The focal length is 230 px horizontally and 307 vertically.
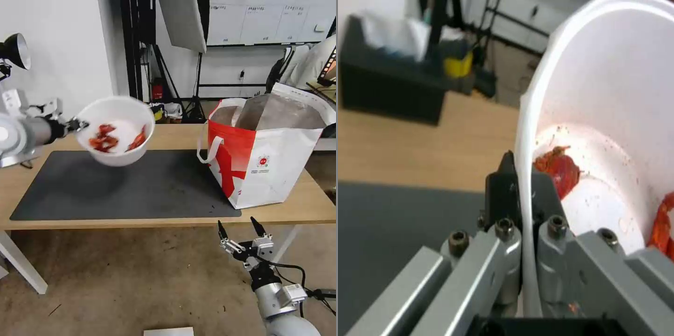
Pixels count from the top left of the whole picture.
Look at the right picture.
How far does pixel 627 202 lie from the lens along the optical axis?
9.00 inches

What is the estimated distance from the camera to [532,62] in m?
3.184

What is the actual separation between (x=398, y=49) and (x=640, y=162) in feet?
1.458

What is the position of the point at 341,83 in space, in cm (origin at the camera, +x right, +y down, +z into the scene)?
(-30.7, -11.9, 40.9)

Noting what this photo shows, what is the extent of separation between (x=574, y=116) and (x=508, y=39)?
3.027 meters

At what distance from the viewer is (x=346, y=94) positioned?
0.420 m

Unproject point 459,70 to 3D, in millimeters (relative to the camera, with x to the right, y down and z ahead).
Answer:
(-185, -289, 895)

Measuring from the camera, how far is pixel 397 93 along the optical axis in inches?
17.71

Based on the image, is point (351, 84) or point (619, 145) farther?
point (351, 84)

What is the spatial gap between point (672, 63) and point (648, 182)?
0.279 ft

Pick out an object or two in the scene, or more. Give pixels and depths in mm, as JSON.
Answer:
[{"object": "black tissue box", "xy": [391, 88], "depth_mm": 443}]

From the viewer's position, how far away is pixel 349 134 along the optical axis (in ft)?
1.443

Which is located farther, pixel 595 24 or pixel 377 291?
pixel 377 291

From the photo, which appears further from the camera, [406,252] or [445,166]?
[445,166]

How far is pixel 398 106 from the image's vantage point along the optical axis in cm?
46.3

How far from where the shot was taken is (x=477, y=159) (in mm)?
556

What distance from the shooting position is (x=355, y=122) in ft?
1.510

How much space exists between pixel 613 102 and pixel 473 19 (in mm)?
2824
